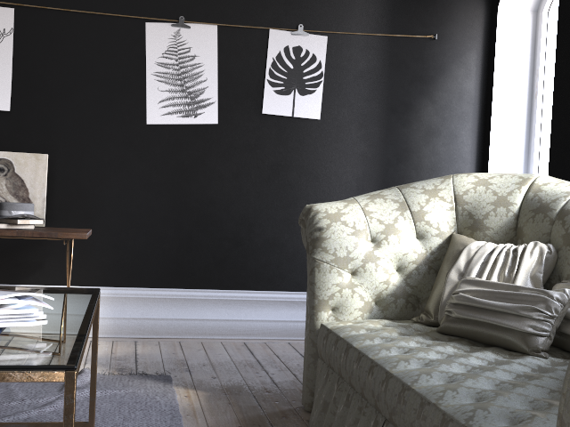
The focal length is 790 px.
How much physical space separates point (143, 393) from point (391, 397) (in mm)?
1658

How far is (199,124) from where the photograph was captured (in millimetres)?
5273

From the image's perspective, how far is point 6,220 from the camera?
14.6 feet

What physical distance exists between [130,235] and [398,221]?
221 centimetres

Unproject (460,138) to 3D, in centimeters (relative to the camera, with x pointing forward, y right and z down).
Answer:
(563, 125, -54)

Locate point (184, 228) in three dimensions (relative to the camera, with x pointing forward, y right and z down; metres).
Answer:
(5.27, -0.66, 0.10)

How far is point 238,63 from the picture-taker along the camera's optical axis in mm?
5311

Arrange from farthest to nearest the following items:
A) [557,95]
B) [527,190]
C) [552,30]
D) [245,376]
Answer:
[552,30]
[557,95]
[245,376]
[527,190]

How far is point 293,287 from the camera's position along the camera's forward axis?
5.42m

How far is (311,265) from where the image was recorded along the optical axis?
11.7ft

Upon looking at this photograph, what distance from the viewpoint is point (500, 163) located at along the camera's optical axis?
5594mm

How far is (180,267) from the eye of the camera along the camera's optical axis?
527cm

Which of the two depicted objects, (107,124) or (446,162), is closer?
(107,124)

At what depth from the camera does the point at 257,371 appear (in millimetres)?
4349

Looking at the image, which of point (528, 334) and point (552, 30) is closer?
point (528, 334)

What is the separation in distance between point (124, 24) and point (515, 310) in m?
3.40

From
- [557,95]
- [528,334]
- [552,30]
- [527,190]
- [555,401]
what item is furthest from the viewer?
[552,30]

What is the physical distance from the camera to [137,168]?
520 centimetres

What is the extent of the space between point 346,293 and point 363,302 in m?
0.09

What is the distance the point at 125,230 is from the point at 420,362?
3.05 meters

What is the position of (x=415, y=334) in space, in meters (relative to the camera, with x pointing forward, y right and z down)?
(3.08, 0.51, 0.48)

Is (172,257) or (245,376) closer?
(245,376)

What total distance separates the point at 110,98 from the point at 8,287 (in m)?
2.38
